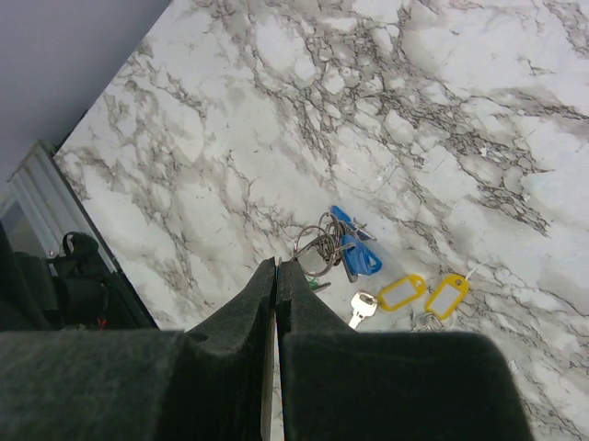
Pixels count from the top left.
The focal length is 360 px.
A person stands in front of the camera, facing it. Which of their hands, left or right, is farther from the yellow tag at [403, 291]? right
Would the yellow tag at [403, 291] survive a crop that discards the left half of the image? yes
